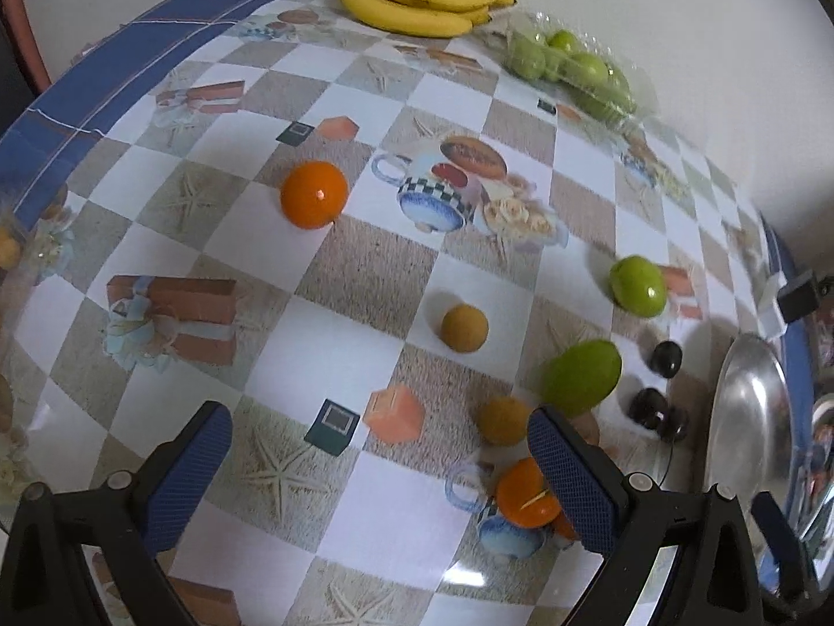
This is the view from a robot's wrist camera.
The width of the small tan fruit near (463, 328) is 2.5 centimeters.
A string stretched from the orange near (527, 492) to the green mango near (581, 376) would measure 6.5 centimeters.
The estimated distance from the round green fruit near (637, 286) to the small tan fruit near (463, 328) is 12.9 centimeters.
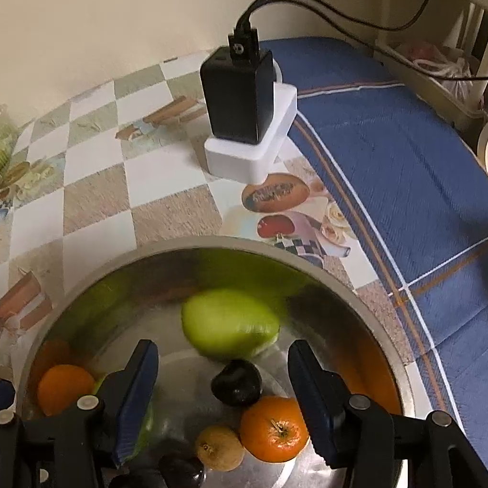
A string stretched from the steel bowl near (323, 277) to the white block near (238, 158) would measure 10.7 centimeters.
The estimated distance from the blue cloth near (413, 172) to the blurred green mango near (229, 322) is 21.1 centimeters.
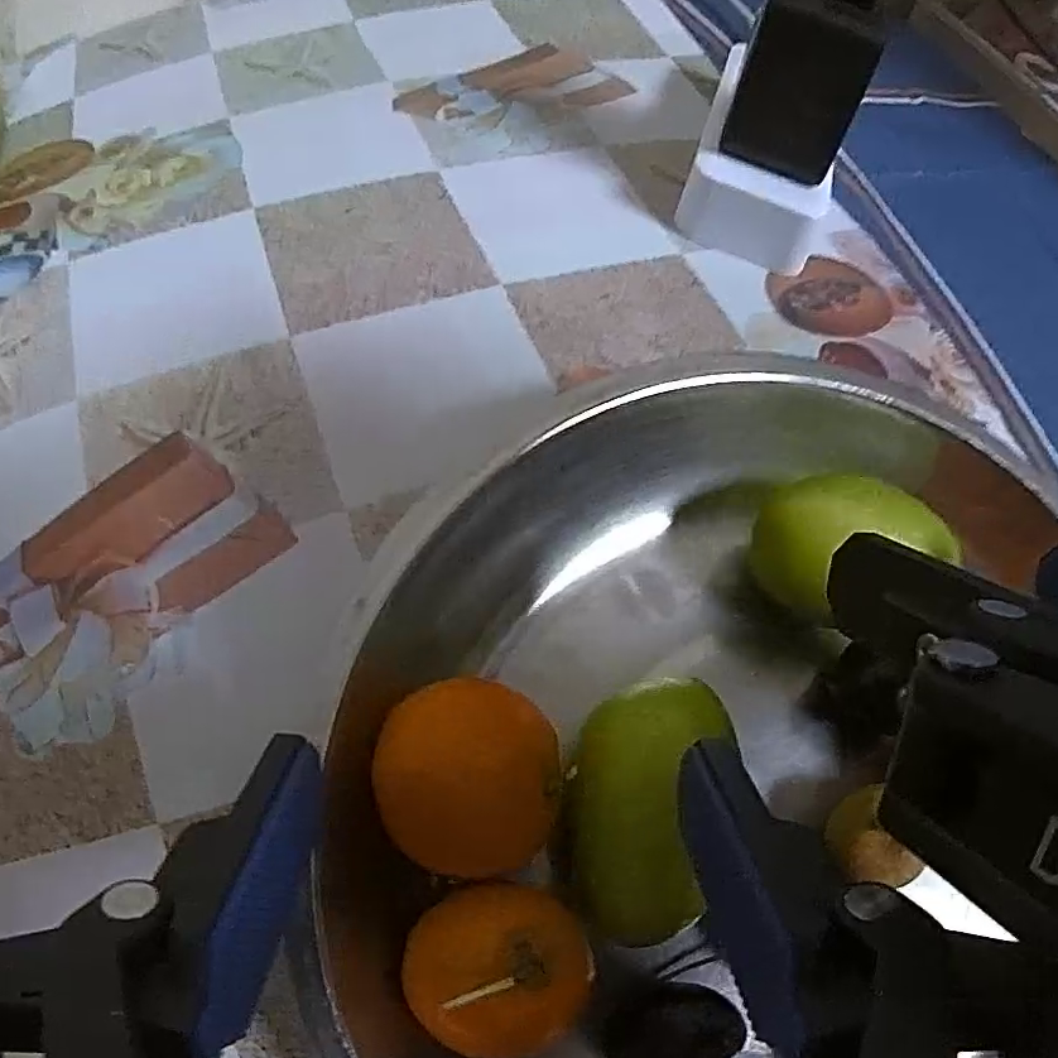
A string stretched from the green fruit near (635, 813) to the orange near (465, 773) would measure 3.3 centimeters.
